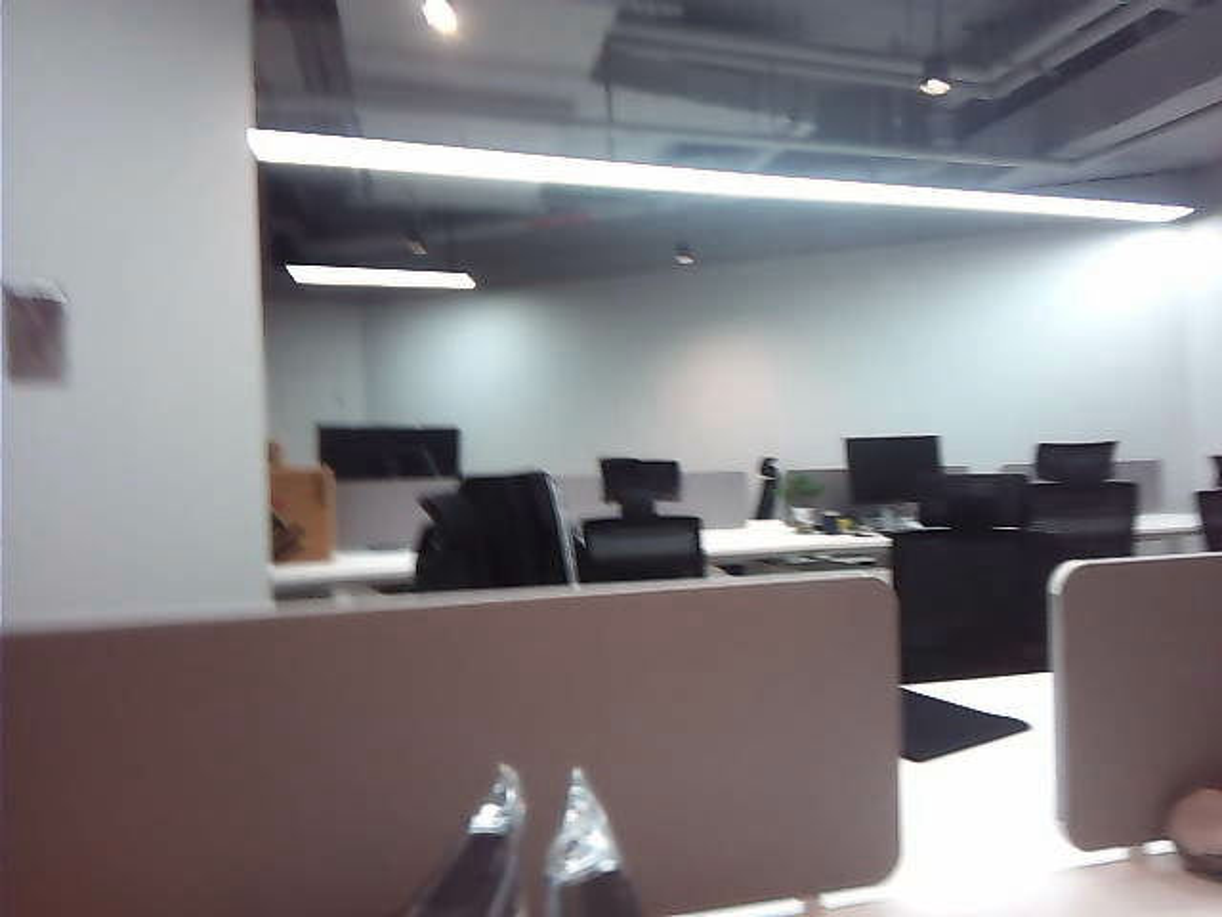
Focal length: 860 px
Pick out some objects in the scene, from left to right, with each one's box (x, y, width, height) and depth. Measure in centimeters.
- brown desk divider: [0, 575, 899, 342]; 85.3 cm
- cardboard box: [269, 462, 67, 100]; 282.3 cm
- linear ceiling light: [286, 264, 189, 26]; 640.1 cm
- black monitor: [319, 426, 141, 54]; 463.6 cm
- black office chair: [416, 472, 161, 118]; 186.1 cm
- black office chair: [577, 516, 129, 67]; 312.1 cm
- black monitor: [600, 458, 82, 58]; 324.4 cm
- green potted plant: [783, 470, 42, 59]; 402.2 cm
- black office chair: [892, 474, 164, 208]; 231.9 cm
- black office chair: [1027, 441, 111, 119]; 285.3 cm
- brown desk divider: [1050, 554, 172, 296]; 97.4 cm

